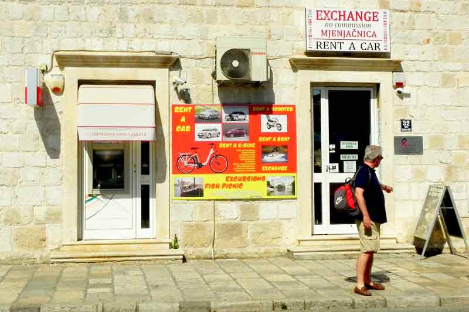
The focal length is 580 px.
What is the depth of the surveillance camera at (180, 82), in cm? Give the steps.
Edge pixels: (172, 82), (186, 82)
True size ≈ 24.2 cm
Apparent size = 186 - 172 = 14 px
Distance from the camera = focal length * true size / apparent size = 580 * 24.2 / 14 = 1002.6 cm
